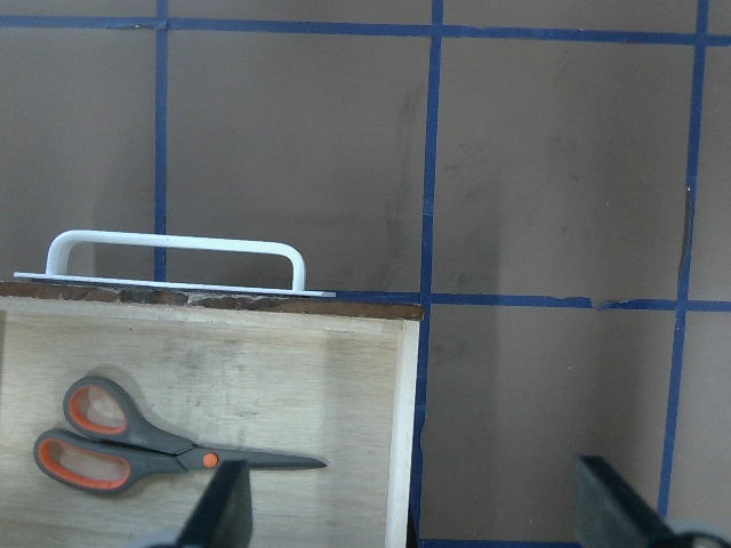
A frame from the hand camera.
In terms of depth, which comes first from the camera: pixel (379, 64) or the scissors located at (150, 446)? Between pixel (379, 64) and the scissors located at (150, 446), the one more in the foreground is the scissors located at (150, 446).
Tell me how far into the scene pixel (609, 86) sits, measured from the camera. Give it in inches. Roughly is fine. Pixel (609, 86) has a depth from the camera of 19 inches.
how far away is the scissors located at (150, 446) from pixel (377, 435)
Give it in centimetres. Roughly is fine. distance from pixel (377, 435) to the scissors located at (150, 446) is roughly 16 centimetres
